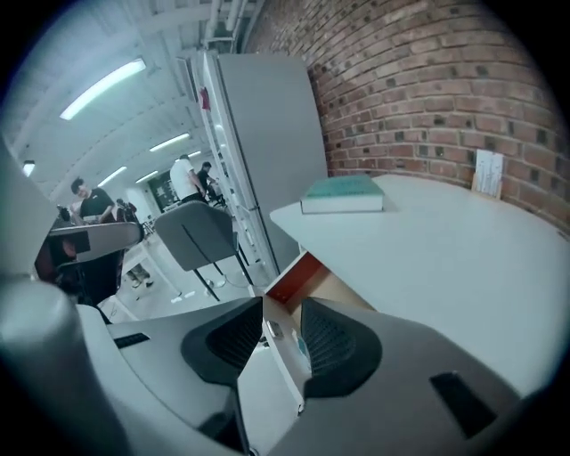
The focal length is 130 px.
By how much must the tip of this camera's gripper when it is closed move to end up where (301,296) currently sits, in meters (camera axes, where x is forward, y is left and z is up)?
(0.305, -0.069, -0.159)

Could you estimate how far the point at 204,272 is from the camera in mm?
1369

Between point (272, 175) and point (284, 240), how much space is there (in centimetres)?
37.4

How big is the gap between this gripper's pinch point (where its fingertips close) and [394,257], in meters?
0.148

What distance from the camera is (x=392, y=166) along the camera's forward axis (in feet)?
1.545

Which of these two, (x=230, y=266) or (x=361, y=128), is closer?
(x=361, y=128)

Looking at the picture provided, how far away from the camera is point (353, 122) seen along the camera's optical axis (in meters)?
0.530

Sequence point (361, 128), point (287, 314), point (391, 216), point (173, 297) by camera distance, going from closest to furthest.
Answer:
point (391, 216) < point (287, 314) < point (361, 128) < point (173, 297)

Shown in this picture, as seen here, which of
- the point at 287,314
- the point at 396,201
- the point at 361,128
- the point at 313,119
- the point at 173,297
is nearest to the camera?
the point at 396,201

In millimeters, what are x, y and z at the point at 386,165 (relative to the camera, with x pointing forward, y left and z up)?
(496, -481, 306)

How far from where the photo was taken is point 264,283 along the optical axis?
110.6 centimetres

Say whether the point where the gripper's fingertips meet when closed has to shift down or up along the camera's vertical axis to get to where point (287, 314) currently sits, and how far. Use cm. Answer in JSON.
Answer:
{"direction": "down", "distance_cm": 19.9}

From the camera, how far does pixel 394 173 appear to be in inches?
18.78

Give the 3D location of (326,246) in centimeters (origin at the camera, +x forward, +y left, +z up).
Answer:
(19.0, -6.4, -2.2)

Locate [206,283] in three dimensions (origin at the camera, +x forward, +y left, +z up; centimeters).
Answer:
(91.6, 58.4, -40.3)

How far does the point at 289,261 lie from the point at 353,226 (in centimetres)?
71.1

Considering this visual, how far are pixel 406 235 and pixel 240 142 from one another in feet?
2.175

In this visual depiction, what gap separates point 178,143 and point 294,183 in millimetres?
4541

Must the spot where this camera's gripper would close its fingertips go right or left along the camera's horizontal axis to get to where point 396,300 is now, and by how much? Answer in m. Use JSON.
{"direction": "right", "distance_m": 0.114}

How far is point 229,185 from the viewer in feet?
3.327

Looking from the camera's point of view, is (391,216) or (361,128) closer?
(391,216)

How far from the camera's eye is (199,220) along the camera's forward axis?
605 mm

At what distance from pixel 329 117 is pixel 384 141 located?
369 mm

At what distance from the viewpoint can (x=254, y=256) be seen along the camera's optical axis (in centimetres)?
140.4

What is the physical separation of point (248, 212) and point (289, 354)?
1.934 ft

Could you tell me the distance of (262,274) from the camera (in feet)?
3.935
